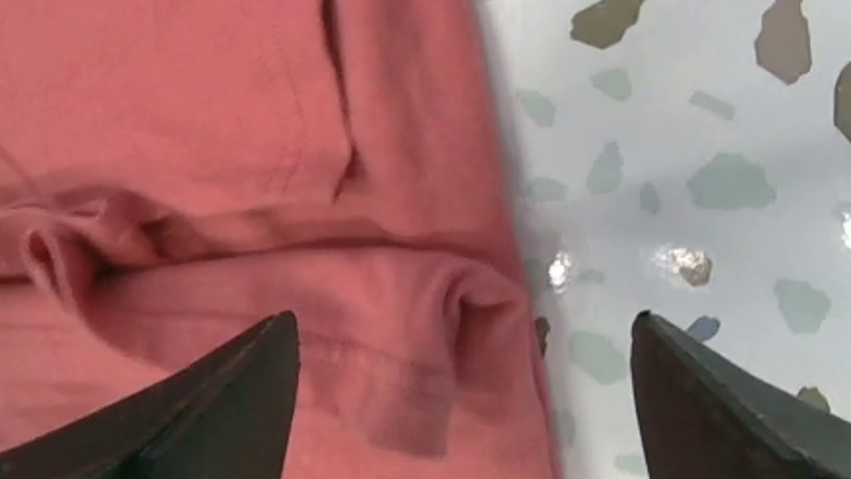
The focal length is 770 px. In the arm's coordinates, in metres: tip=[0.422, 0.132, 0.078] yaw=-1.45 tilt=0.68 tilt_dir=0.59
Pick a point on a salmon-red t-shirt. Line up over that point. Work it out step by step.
Salmon-red t-shirt: at (163, 101)
Spot straight below the gripper: (543, 243)
Error right in the image: about -0.114 m
Error up in the image: about 0.035 m
Image right, in the arm's axes = (cos(yaw), sin(yaw)) = (cos(-1.45), sin(-1.45)) = (0.121, -0.993)
Image up, in the arm's axes = (-sin(yaw), cos(yaw)) = (0.993, 0.121)
Move = error right * image right + error up * image up = -0.114 * (0.121, -0.993) + 0.035 * (0.993, 0.121) = (0.021, 0.117) m
Target = tip + move = (0.422, 0.132) + (0.021, 0.117) = (0.443, 0.249) m
Distance to move = sqrt(0.021^2 + 0.117^2) = 0.119 m
Already lined up (within 0.02 m)? 0.119 >= 0.02, so no
